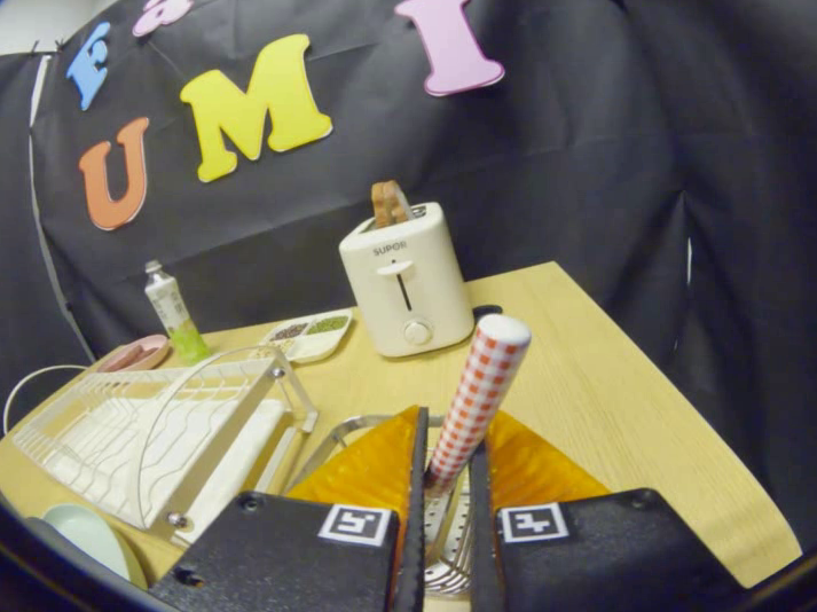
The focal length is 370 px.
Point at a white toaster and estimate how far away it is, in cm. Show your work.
Position in the image: (401, 267)
Edge pixels: (355, 297), (458, 267)
Size in the image = sqrt((458 - 355)^2 + (297 - 267)^2) = 107 px
True size: about 11.8 cm
Depth = focal length * true size / size in the image = 370 * 11.8 / 107 = 40.8 cm
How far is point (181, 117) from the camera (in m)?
0.625
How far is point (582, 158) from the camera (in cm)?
69.1
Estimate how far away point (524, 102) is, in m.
0.665
